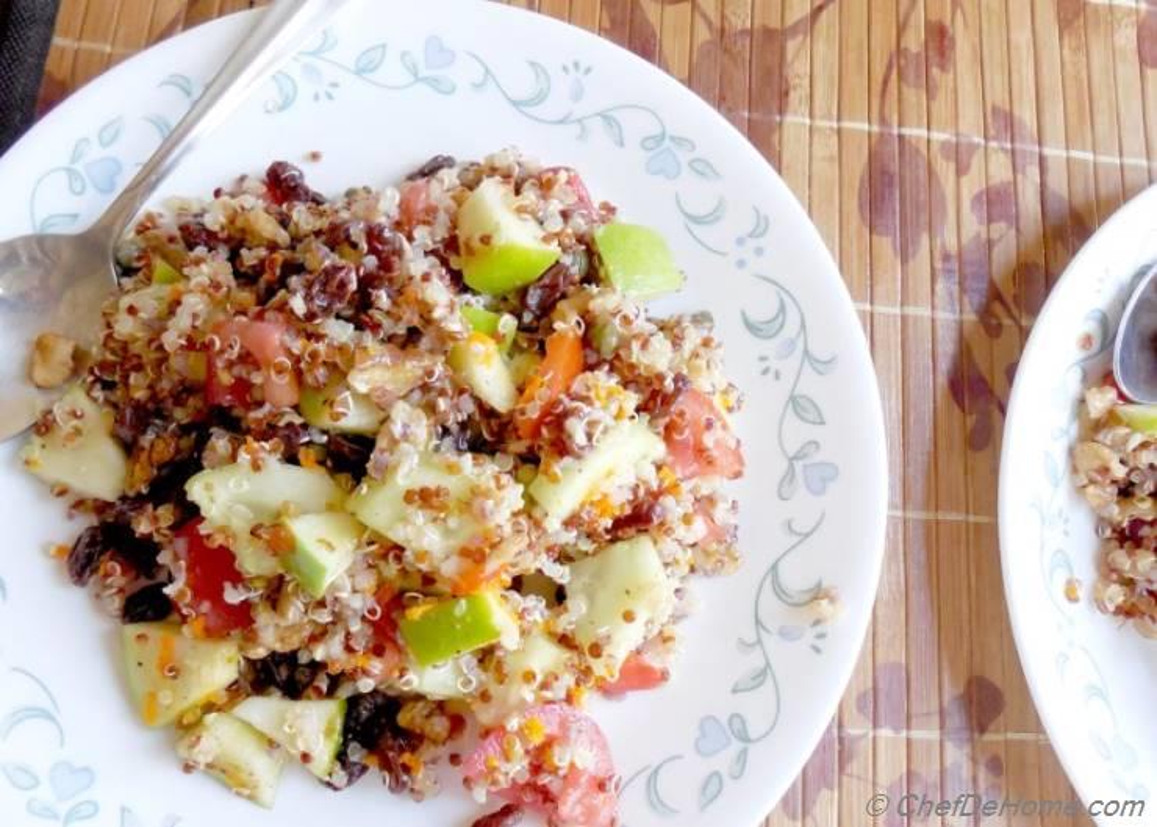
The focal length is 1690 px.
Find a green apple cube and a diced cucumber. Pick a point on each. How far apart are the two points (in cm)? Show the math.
Green apple cube: pixel (260, 504), depth ~ 34.9 cm
Diced cucumber: pixel (429, 522), depth ~ 34.5 cm
Difference across the image ~ 3.5 cm
Depth difference = 34.9 - 34.5 = 0.4 cm
Distance = sqrt(difference across the image**2 + depth difference**2) = sqrt(3.5**2 + 0.4**2) = 3.5 cm
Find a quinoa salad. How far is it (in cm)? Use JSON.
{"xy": [1120, 501], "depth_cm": 41.5}
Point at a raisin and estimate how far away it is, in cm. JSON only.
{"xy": [552, 286], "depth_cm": 37.1}
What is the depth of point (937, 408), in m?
0.43
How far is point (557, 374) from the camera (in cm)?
36.1
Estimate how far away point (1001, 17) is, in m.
0.47
